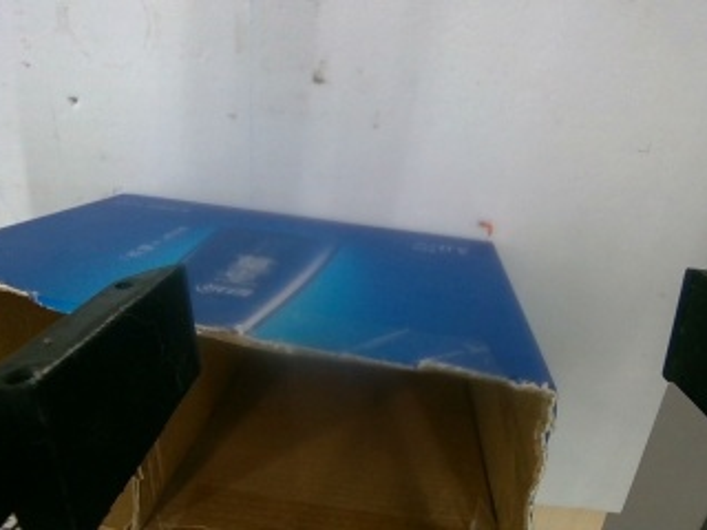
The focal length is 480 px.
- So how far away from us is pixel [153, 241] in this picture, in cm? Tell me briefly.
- From the viewpoint of this photo, pixel [153, 241] is 23.8 centimeters away.
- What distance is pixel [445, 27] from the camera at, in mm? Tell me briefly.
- Pixel [445, 27] is at a depth of 265 millimeters.
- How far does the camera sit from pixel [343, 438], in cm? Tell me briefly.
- From the lens, pixel [343, 438] is about 25.8 centimeters away.
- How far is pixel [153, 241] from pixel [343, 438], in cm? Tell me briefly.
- Straight-line distance, pixel [153, 241] to pixel [343, 438]: 14.0 centimeters.
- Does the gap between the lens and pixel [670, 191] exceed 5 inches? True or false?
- true
